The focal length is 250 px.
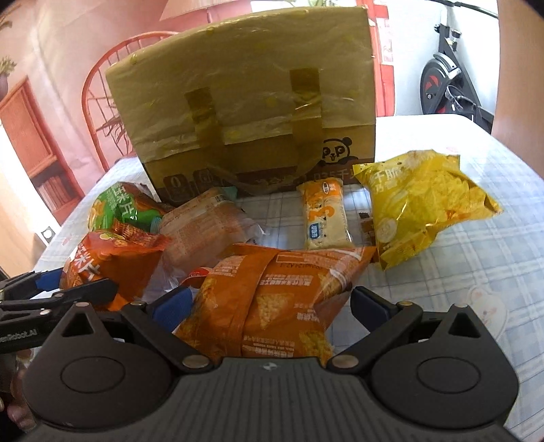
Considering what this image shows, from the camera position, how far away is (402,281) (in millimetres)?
191

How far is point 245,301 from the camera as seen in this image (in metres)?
0.120

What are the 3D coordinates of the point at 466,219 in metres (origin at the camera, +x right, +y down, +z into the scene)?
(0.163, -0.006, 0.163)

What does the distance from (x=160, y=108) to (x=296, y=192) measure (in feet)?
0.629

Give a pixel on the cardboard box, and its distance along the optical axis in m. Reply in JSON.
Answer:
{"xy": [248, 102], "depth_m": 0.237}

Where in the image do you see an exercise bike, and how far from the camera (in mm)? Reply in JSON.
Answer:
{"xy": [445, 68], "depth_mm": 846}

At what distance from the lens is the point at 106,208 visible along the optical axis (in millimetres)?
254

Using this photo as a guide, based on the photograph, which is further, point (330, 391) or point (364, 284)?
point (364, 284)

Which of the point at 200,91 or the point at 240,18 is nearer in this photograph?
the point at 240,18

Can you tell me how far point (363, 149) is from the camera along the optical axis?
0.268 m

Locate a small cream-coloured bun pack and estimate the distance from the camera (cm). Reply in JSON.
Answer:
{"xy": [326, 218], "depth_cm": 22.8}

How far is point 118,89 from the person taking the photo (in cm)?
22.4

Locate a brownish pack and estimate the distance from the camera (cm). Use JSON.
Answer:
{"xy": [204, 224], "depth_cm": 23.8}

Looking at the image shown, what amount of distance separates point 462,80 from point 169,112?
1272mm

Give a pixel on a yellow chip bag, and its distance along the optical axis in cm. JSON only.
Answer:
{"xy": [425, 211], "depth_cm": 17.6}

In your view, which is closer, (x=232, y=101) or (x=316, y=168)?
(x=232, y=101)

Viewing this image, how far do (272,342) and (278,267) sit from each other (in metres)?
0.041

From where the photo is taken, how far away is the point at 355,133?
0.835 feet

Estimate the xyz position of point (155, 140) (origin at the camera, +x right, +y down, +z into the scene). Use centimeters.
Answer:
(-13.8, -10.5, 27.2)

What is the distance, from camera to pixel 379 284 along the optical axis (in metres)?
0.195

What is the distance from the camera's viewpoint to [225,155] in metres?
0.281

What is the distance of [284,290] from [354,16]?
244mm
